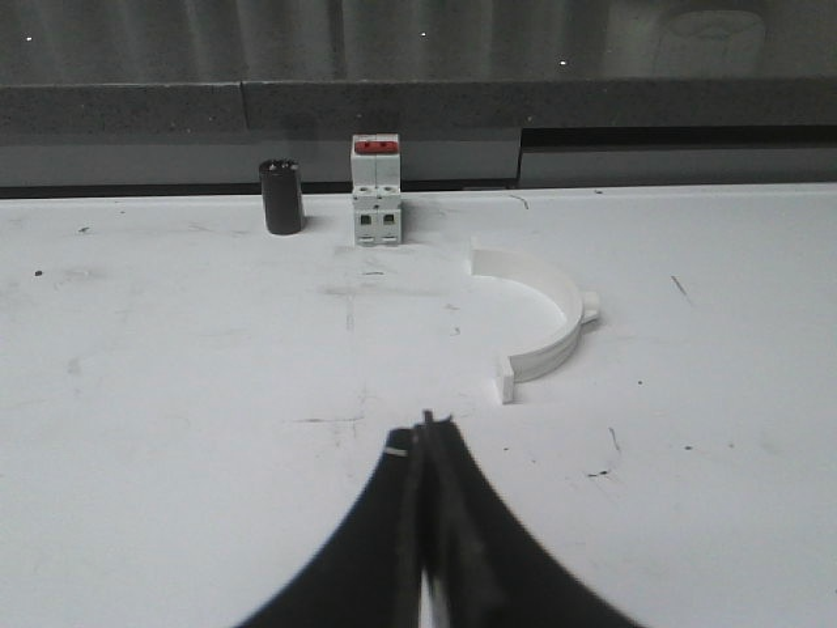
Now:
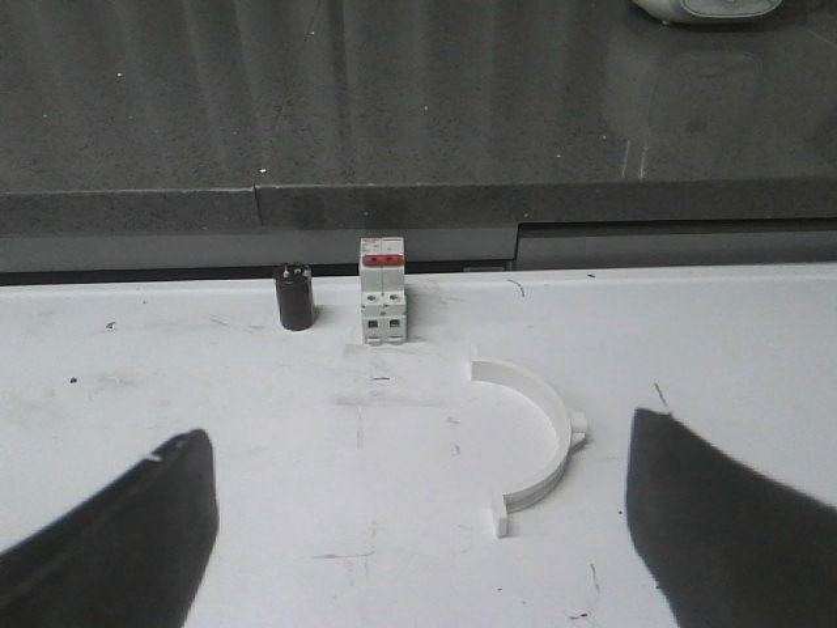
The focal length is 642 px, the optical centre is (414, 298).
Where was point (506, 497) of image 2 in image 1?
[512, 360]
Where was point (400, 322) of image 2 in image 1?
[395, 218]
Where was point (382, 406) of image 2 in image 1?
[375, 295]
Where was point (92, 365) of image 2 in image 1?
[60, 261]
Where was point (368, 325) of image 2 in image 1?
[360, 221]
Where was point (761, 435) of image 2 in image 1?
[793, 318]
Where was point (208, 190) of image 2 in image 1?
[192, 84]
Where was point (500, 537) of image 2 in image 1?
[505, 403]
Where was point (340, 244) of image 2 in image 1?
[332, 159]
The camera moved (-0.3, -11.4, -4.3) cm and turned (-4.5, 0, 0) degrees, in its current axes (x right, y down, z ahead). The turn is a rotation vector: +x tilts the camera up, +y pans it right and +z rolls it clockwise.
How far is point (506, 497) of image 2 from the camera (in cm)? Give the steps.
Match in image 1: (512, 360)
Lens distortion: small
Corrected for the turn = (512, 360) rotated by (4.5, 0, 0) degrees = (512, 309)
Disparity in y = 309 - 497 = -188 px
Pixels from centre = 309 - 298 = 11 px
Depth = (focal length * move down - pixels from centre * move ahead) / disparity = (642 * (-11.4) - 11 * (-4.3)) / (-188) = (-7318.8 - (-47.3)) / (-188) = -7271.5 / (-188) = 38.7 cm
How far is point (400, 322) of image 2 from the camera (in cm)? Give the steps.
Match in image 1: (395, 218)
Lens distortion: small
Corrected for the turn = (395, 218) rotated by (4.5, 0, 0) degrees = (395, 166)
Disparity in y = 166 - 322 = -156 px
Pixels from centre = 166 - 298 = -132 px
Depth = (focal length * move down - pixels from centre * move ahead) / disparity = (642 * (-11.4) - (-132) * (-4.3)) / (-156) = (-7318.8 - 567.6) / (-156) = -7886.4 / (-156) = 50.6 cm
